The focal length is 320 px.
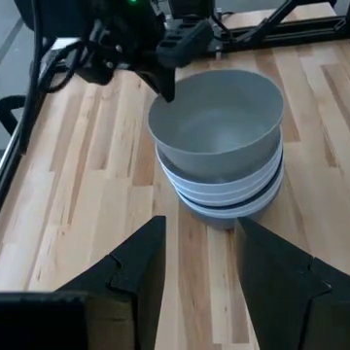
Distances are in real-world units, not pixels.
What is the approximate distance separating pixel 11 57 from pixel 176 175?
2.833 m

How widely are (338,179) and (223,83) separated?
25.3 centimetres

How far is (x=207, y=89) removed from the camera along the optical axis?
422mm

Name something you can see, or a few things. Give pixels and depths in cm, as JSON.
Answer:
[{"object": "grey bowl", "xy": [219, 122], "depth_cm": 43.1}]

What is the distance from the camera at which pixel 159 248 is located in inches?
3.27

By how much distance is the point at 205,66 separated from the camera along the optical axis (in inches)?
29.11

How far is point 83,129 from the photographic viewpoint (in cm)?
65.8

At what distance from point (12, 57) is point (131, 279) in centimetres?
309.0

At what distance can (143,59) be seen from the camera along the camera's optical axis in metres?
0.352

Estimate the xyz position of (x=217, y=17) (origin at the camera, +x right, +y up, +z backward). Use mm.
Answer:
(102, 381, -758)

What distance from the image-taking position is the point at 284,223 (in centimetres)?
46.9

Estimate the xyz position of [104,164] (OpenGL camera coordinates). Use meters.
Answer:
(-0.131, 0.019, -0.588)

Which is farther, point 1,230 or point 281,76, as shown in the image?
point 281,76

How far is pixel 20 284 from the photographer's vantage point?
46.4 centimetres

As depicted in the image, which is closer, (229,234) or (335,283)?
(335,283)

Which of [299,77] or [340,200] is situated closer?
[340,200]

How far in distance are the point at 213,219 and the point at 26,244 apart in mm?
304

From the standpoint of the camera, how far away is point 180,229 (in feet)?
1.591
